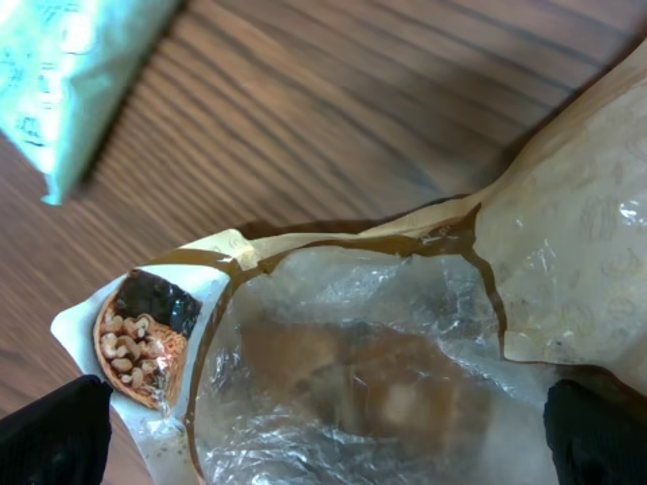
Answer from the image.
How far is the snack bag seen at (355, 365) from me, looking through this camera, in cm? No need to be exact.
12

Which has more distance from the camera: the point at (33, 217) or the point at (28, 457)?
point at (33, 217)

the depth at the point at (109, 243), in cm? No need to be exact.
16

